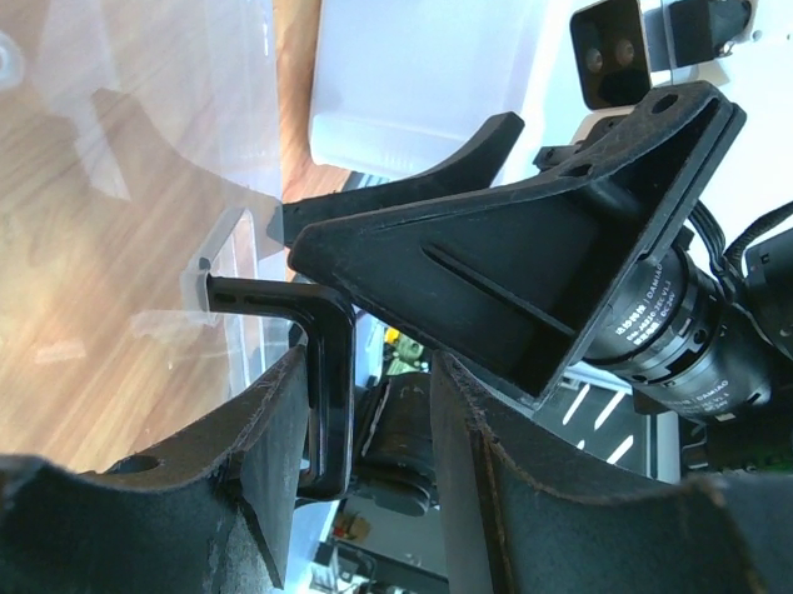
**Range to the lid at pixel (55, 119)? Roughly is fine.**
15 centimetres

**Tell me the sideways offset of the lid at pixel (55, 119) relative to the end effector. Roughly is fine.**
left by 9 centimetres

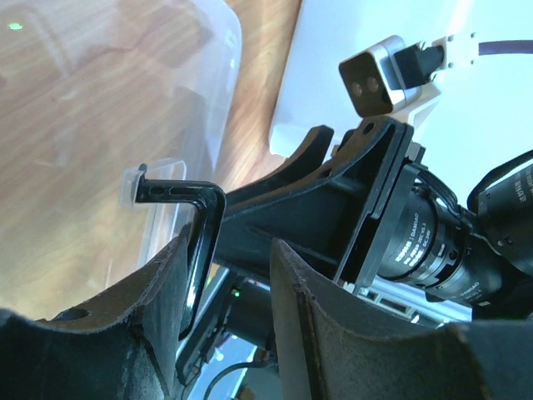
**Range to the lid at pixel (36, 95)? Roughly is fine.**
11 centimetres

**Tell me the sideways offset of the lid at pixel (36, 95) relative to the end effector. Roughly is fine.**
left by 6 centimetres

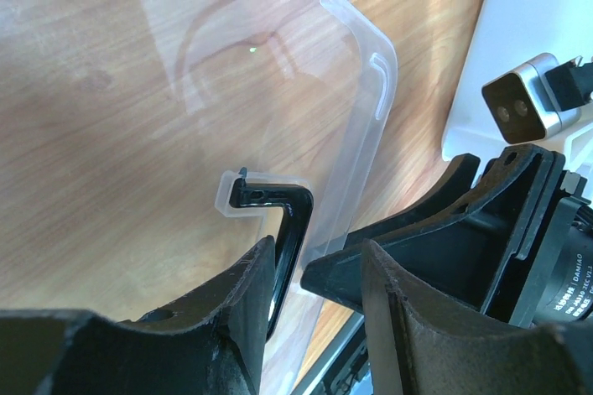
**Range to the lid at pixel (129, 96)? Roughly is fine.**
10 centimetres

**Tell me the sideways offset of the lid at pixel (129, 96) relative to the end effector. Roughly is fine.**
left by 5 centimetres

